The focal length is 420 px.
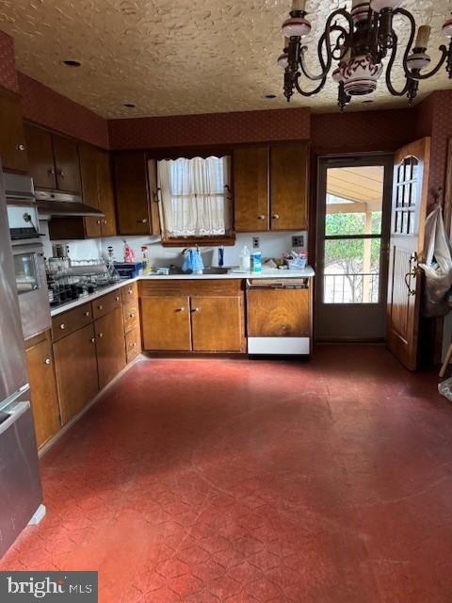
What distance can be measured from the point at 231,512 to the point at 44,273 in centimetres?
167

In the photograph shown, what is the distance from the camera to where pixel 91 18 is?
2.16 m

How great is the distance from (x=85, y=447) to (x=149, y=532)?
97cm

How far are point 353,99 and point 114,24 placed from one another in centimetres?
232

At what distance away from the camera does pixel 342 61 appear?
5.65 ft

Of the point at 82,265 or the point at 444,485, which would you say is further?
the point at 82,265

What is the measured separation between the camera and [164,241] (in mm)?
4641

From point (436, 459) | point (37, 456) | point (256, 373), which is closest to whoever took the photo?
point (37, 456)

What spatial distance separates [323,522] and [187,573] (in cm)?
69

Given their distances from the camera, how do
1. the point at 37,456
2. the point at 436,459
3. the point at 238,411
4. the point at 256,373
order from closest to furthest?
the point at 37,456 → the point at 436,459 → the point at 238,411 → the point at 256,373

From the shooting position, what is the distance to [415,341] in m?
3.73

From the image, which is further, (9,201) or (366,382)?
(366,382)

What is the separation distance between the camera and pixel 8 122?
89.4 inches

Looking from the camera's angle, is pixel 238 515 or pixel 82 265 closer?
pixel 238 515

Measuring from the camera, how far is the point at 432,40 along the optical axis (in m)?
2.58

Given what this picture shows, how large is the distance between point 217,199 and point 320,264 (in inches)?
52.8

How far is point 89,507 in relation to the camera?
7.24 feet

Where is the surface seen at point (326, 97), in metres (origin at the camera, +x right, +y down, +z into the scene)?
(0.88, -1.79, 3.67)

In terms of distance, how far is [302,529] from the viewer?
199 centimetres

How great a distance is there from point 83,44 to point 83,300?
1.68 meters

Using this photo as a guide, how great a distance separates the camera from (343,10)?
1538 mm

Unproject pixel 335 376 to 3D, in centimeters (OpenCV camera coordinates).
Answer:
(100, 69, 382)

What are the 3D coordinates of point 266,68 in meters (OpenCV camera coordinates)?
(0.28, -1.64, 2.93)
